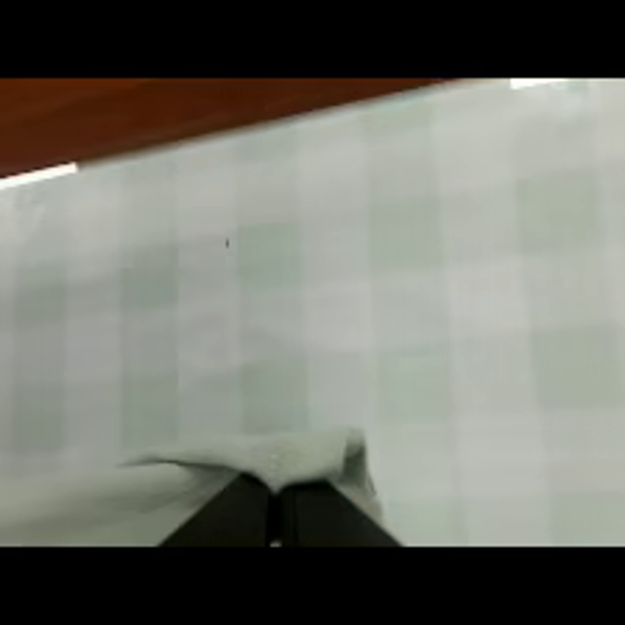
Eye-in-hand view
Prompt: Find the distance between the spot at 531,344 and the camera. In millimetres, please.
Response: 323

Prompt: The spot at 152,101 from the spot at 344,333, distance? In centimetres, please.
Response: 20.5

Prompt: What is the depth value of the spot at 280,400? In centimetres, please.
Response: 35.8

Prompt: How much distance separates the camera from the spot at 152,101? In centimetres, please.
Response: 42.0

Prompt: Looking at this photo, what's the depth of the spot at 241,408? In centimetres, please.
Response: 36.4

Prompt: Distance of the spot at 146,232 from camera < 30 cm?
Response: No.

